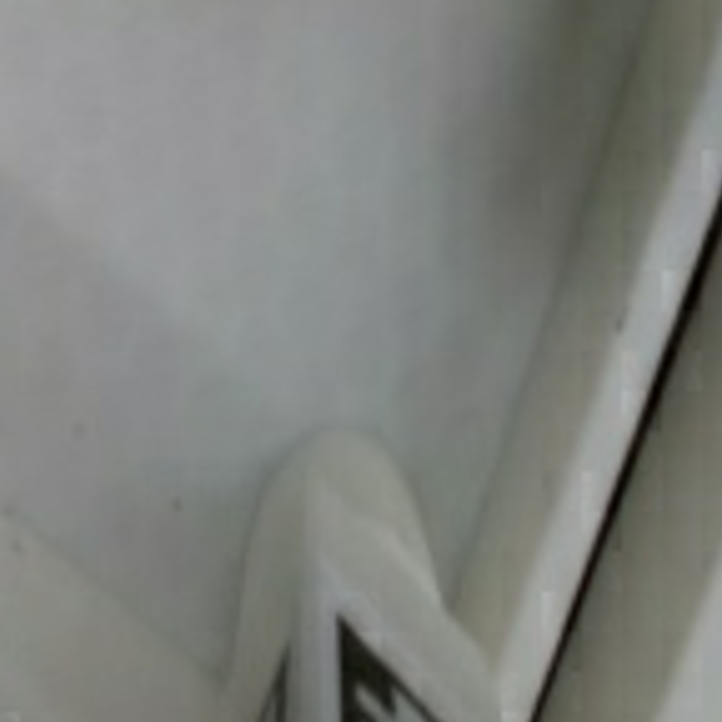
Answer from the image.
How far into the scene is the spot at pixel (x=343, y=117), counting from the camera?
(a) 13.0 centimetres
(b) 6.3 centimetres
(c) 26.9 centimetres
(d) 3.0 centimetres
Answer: a
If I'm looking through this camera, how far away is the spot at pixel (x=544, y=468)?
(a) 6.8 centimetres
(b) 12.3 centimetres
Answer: b
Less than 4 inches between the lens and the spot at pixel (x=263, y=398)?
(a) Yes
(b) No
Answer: b
